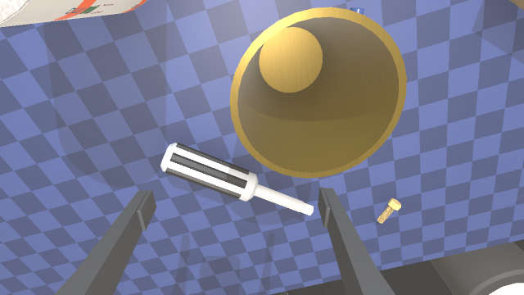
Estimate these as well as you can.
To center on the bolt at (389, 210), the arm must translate right.
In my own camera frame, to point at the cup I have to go up.
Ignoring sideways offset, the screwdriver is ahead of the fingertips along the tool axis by 74 mm.
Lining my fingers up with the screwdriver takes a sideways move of 17 mm left.
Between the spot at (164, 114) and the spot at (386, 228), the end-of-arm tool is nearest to the spot at (164, 114).
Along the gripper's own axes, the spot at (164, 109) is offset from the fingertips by 59 mm left, 4 mm up and 97 mm forward.
